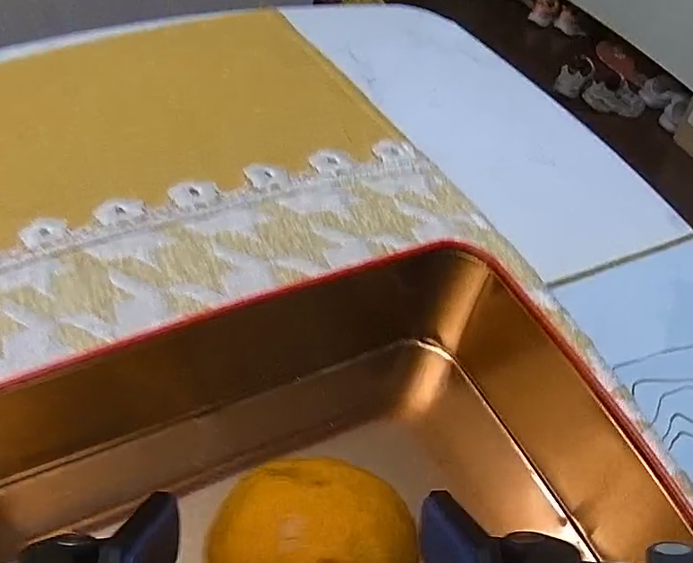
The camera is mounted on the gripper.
- distance from camera to the orange at <313, 558>? A rough figure will do. Use a full sentence.
- Seen from the camera, the orange at <313, 558> lies at a depth of 5 inches.
- So how far away from us is the surface at <109, 328> in this picture? A rough figure will do. Use a full sentence.
- Looking through the camera, the surface at <109, 328> is about 10 inches away.
- Guess how far the surface at <175, 273> is from the lens. A rough figure will do. Use a full sentence.
- The surface at <175, 273> lies at roughly 11 inches from the camera.
- Q: distance between the orange at <313, 558> and the surface at <462, 227>? A rough figure will do. Use a full sentence.
- The orange at <313, 558> and the surface at <462, 227> sit about 8 inches from each other.
- Ranking the surface at <444, 439> and the surface at <560, 166> by distance from the camera, which comes out farther? Use a full sentence.
- In this photo, of the surface at <444, 439> and the surface at <560, 166>, the more distant one is the surface at <560, 166>.
- camera to the surface at <633, 23> distance pls
A rough figure will do. Use a full sentence.
- The picture puts the surface at <633, 23> at a depth of 74 inches.
- What depth does the camera see the surface at <159, 466> at? A rough figure will do. Use a full sentence.
- From the viewpoint of this photo, the surface at <159, 466> is 8 inches away.
